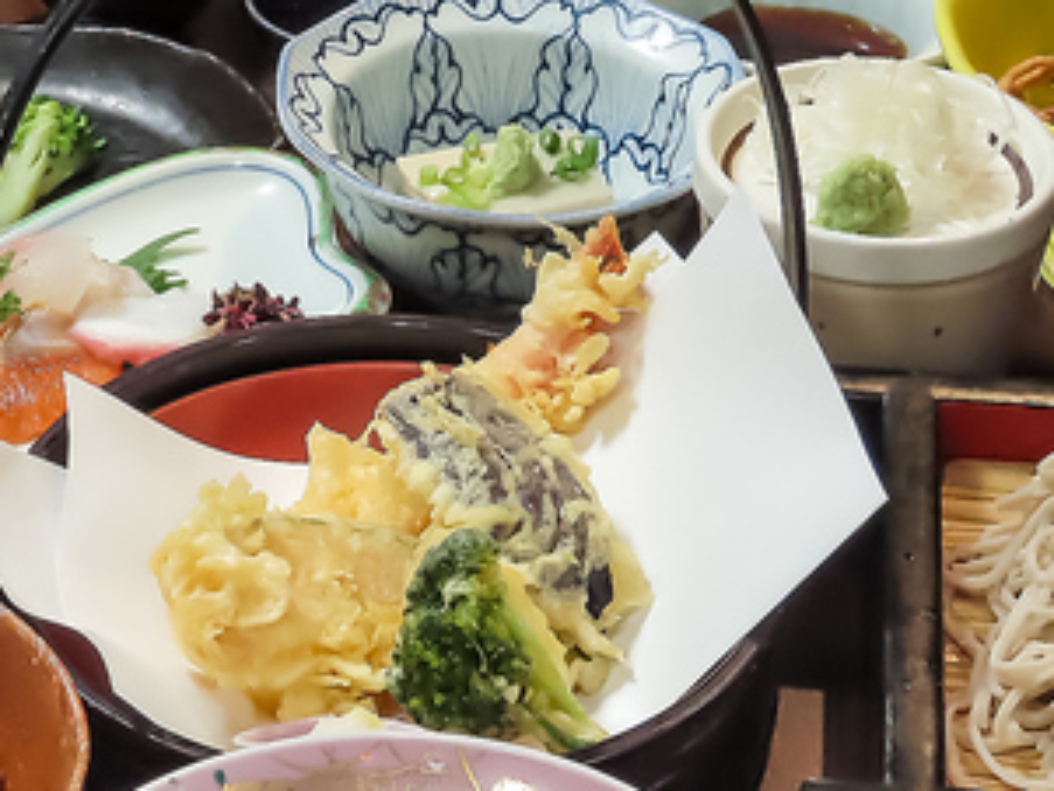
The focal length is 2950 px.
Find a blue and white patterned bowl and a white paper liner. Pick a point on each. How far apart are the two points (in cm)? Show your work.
Blue and white patterned bowl: pixel (484, 89), depth ≈ 78.9 cm
White paper liner: pixel (656, 460), depth ≈ 66.5 cm
Gap across the image ≈ 10.8 cm
Depth gap = 78.9 - 66.5 = 12.4 cm
Total distance = √(gap across the image² + depth gap²) = √(10.8² + 12.4²) = 16.4 cm
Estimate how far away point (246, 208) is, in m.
0.795
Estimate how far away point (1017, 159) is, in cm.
72.1
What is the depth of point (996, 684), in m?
0.641
